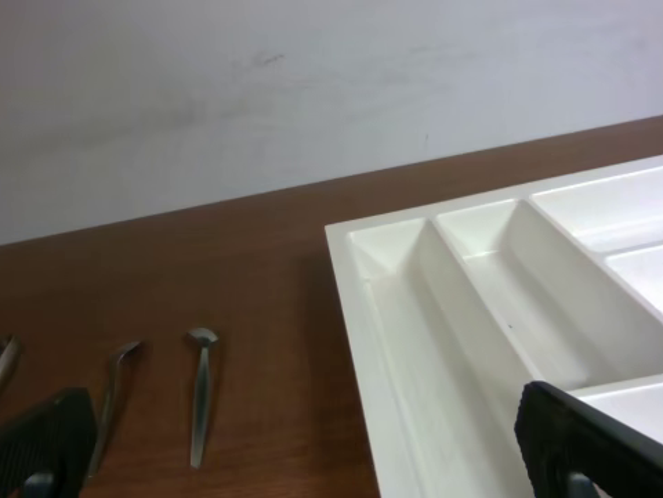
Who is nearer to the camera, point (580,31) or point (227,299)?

point (227,299)

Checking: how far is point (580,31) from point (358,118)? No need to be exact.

286mm

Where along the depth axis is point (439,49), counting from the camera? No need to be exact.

552mm

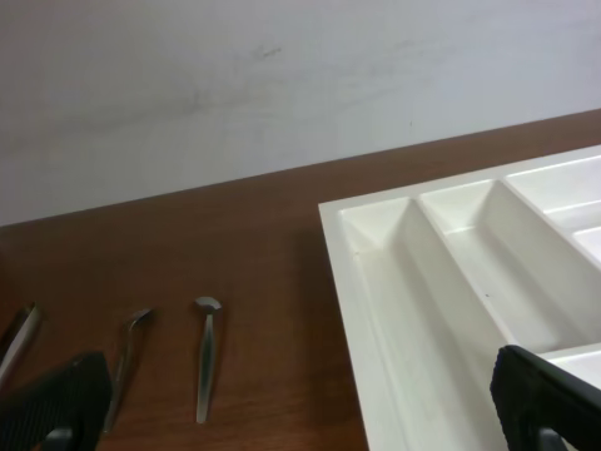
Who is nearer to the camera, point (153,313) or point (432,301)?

point (432,301)

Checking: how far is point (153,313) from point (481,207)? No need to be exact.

340mm

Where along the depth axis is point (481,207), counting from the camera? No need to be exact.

402mm

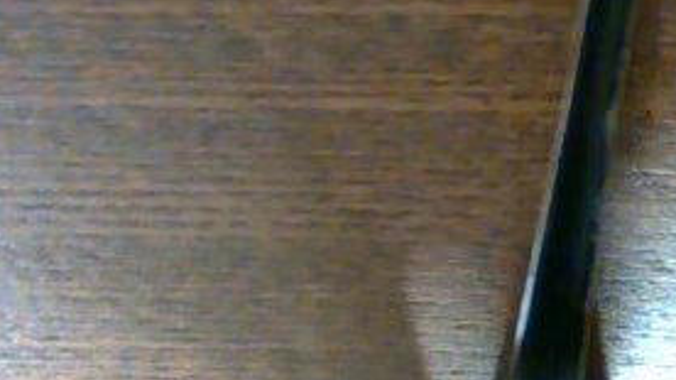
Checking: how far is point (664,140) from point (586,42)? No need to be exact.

13mm

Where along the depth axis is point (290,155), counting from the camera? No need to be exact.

87mm

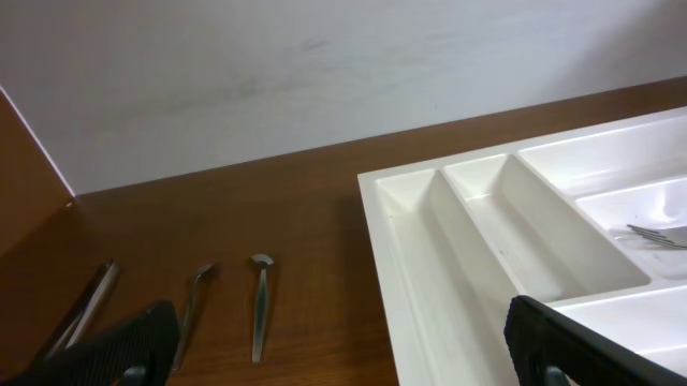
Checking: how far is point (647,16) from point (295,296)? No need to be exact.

672mm

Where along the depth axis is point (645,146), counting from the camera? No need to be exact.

392mm

